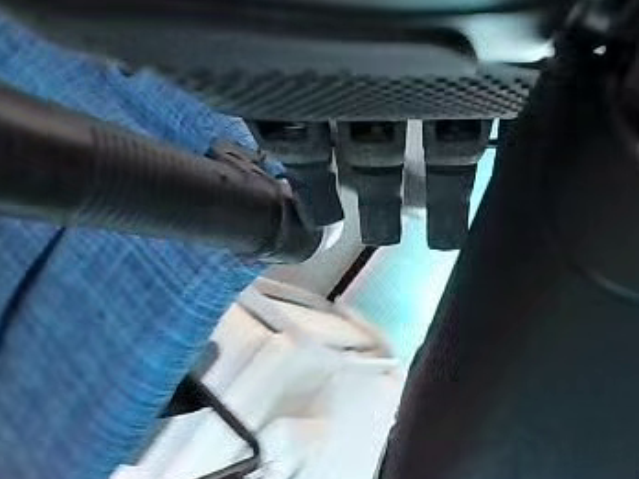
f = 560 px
Please determine how far apart the point at <410, 81> and the point at <571, 465> are. Answer in inches. Number only.
1.9
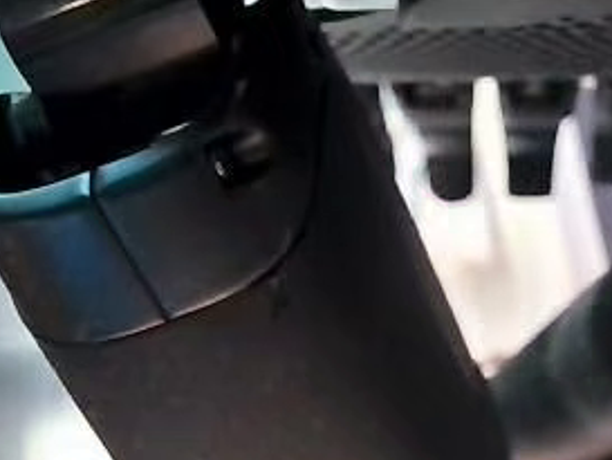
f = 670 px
Please determine how far apart the point at <512, 66> and the point at <433, 14> are. Answer in inches. Number only.
1.0
